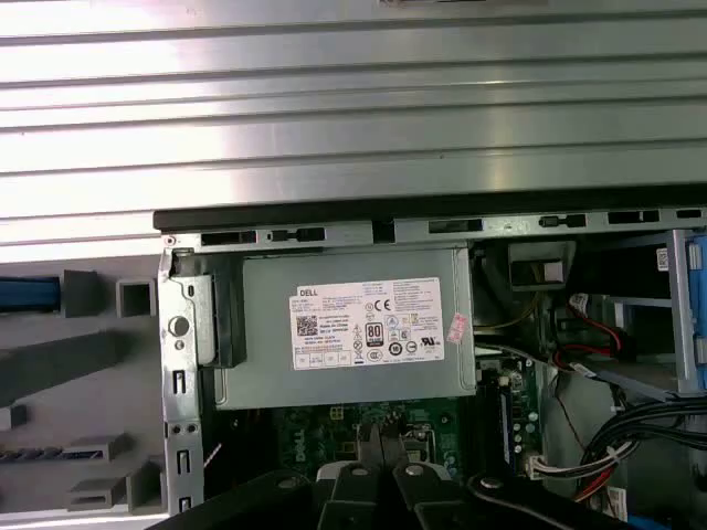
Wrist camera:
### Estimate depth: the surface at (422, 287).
22.4cm

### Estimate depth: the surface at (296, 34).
38.5cm

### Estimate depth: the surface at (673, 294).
22.5cm

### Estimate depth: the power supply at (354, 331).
22.3cm

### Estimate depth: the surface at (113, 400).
36.8cm

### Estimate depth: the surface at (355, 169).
38.4cm

